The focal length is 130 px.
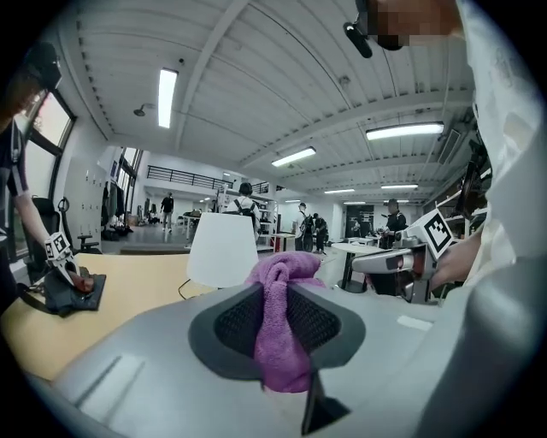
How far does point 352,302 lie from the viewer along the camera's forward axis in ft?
0.204

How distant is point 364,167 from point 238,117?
3.326 m

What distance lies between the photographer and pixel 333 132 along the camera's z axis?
2.073 meters

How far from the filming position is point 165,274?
22.77 inches

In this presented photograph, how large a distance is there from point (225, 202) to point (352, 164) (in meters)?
3.703

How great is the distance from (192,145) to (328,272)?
4.614 m

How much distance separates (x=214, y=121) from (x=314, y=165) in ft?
9.666

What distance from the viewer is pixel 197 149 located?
2993mm

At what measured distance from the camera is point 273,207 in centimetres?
456.1

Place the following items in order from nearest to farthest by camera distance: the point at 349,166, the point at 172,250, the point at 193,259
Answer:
1. the point at 193,259
2. the point at 172,250
3. the point at 349,166

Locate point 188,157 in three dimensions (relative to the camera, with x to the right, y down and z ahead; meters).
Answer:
(-2.303, -1.673, 2.974)

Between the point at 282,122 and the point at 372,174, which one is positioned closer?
the point at 282,122

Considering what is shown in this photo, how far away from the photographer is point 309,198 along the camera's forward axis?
5.253 meters

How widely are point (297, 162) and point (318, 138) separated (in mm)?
1358

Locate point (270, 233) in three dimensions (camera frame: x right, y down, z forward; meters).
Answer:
(-0.077, 0.544, 4.594)

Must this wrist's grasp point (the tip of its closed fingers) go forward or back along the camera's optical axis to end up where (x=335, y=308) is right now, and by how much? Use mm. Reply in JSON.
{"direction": "back", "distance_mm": 49}

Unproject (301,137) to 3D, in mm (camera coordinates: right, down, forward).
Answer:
(546, -1560, 2195)

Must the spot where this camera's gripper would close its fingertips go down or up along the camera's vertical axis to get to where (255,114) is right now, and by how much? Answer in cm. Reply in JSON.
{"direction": "up", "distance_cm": 185.3}

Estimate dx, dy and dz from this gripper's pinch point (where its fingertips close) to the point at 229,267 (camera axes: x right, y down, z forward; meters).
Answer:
(-0.104, 0.055, 0.159)

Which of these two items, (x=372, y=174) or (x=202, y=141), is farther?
(x=372, y=174)

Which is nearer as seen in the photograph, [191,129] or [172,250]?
[191,129]

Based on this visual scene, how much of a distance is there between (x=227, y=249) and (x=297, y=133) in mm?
2683

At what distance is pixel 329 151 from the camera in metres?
2.818

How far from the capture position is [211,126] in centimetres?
212.7

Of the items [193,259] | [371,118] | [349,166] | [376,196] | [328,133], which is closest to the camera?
[193,259]

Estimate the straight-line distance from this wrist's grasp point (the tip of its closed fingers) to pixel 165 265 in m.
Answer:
0.958

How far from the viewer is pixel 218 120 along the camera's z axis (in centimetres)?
196.8
